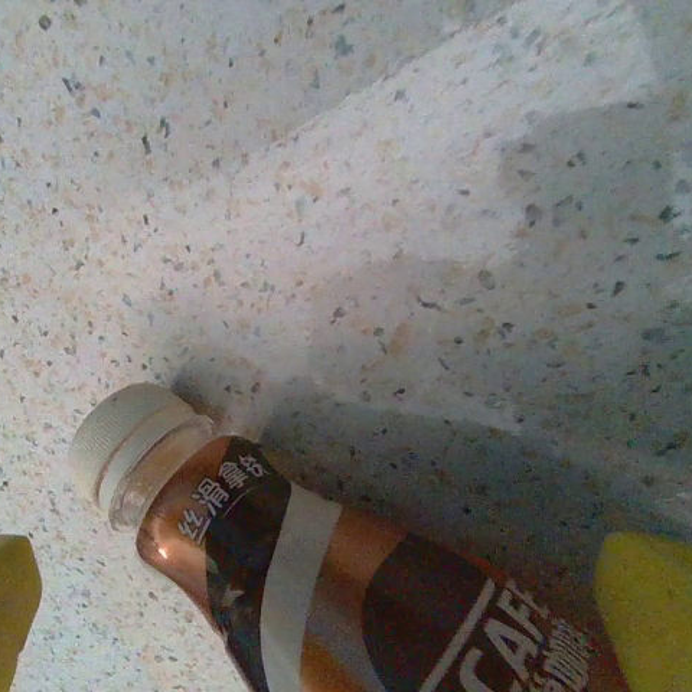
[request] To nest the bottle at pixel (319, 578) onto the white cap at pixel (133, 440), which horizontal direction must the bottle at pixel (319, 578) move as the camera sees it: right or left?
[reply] Left.
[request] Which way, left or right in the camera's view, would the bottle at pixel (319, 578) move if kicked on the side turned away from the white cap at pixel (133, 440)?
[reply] Left.
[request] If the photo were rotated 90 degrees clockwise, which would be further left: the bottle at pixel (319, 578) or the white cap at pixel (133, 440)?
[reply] The bottle.
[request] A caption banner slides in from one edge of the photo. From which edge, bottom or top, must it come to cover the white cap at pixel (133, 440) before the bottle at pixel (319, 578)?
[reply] Top.
